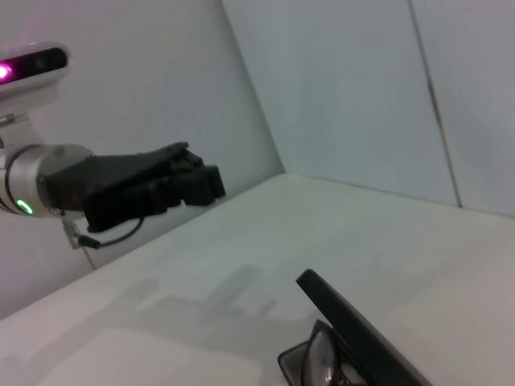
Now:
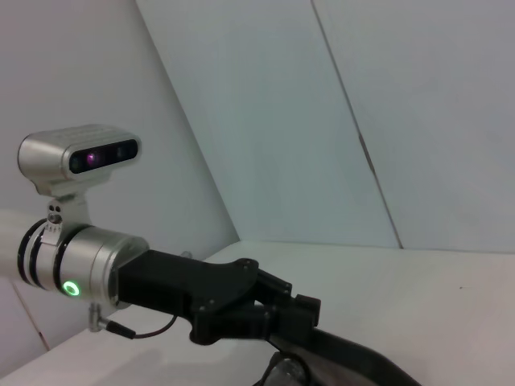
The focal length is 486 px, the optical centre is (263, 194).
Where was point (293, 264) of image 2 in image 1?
[338, 208]
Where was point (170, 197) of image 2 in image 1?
[214, 124]
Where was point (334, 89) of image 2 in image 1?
[404, 23]
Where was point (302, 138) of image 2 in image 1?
[360, 75]
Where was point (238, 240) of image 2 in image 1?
[283, 171]
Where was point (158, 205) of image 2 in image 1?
[201, 132]
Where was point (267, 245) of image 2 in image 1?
[312, 182]
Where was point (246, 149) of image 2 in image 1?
[296, 80]
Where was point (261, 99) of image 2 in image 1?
[318, 26]
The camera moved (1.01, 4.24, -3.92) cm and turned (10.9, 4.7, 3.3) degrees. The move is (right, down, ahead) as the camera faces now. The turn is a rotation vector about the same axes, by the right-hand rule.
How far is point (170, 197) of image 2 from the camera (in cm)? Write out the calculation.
Match in image 1: (214, 124)
Lens distortion: small
Without the rotation = (214, 124) rotated by (-10.9, -4.7, -3.3) degrees = (172, 221)
Parallax in y = 221 - 197 = 24 px
Pixels from centre = 221 - 194 = 27 px
Depth = (focal length × move down - pixels from centre × move ahead) / parallax = (486 × 4.24 - 27 × (-3.92)) / 24 = (2060.64 - (-105.84)) / 24 = 2166.48 / 24 = 90.3 cm
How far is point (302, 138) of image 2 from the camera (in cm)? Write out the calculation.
Match in image 1: (360, 75)
Lens distortion: small
Without the rotation = (360, 75) rotated by (-10.9, -4.7, -3.3) degrees = (313, 167)
Parallax in y = 167 - 138 = 29 px
Pixels from centre = 167 - 194 = -27 px
Depth = (focal length × move down - pixels from centre × move ahead) / parallax = (486 × 4.24 - (-27) × (-3.92)) / 29 = (2060.64 - 105.84) / 29 = 1954.8 / 29 = 67.4 cm
